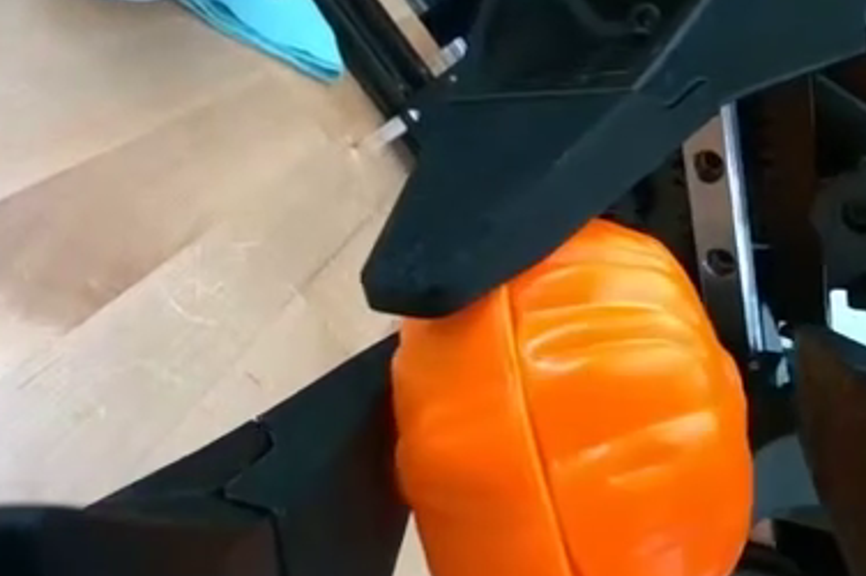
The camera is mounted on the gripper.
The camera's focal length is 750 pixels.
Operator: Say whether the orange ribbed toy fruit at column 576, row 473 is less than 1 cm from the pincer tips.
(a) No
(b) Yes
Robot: (a)
